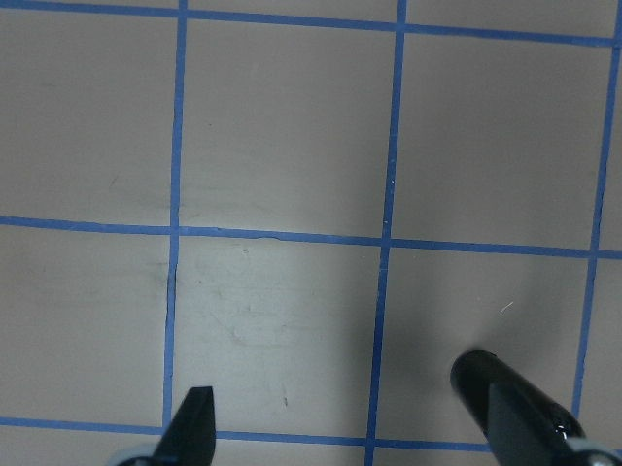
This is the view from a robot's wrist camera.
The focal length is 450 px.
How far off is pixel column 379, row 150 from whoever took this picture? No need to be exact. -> About 51 cm from the camera.
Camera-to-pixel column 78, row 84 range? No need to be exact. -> Roughly 50 cm.
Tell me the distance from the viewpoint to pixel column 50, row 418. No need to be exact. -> Roughly 53 cm.
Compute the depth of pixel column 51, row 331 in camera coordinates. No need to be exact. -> The camera is 52 cm from pixel column 51, row 331.
